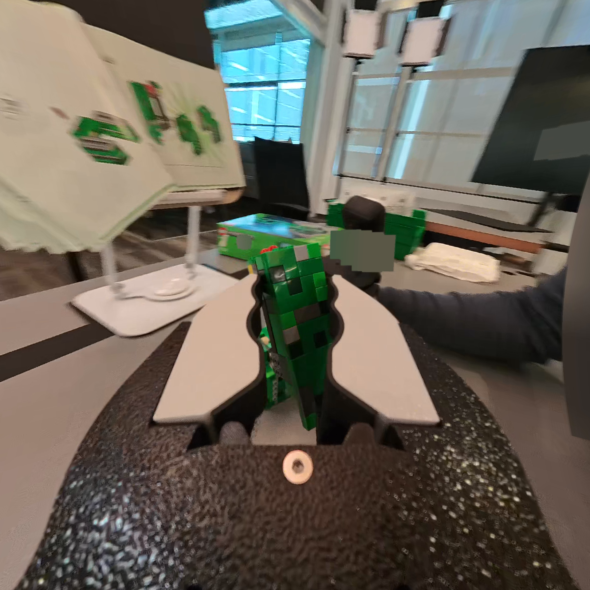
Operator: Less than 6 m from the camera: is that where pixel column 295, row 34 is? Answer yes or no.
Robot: Yes
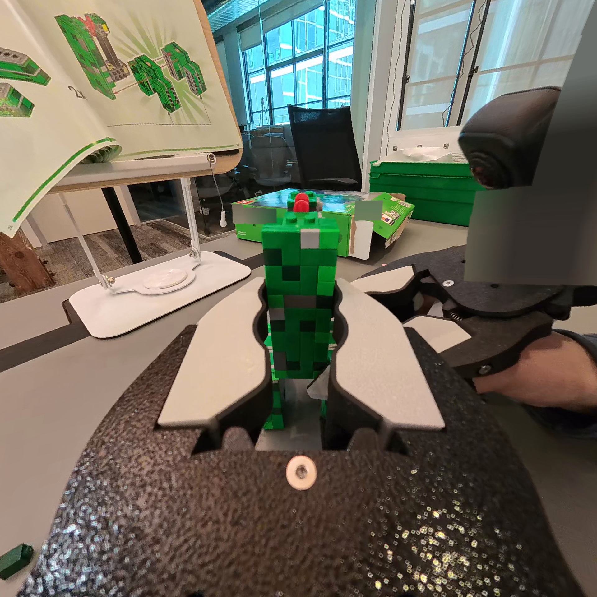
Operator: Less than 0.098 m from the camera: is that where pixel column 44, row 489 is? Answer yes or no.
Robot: No
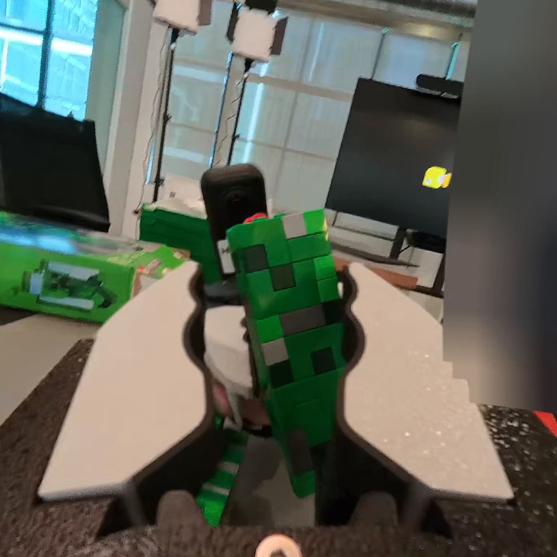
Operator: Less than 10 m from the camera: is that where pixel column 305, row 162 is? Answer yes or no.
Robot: Yes
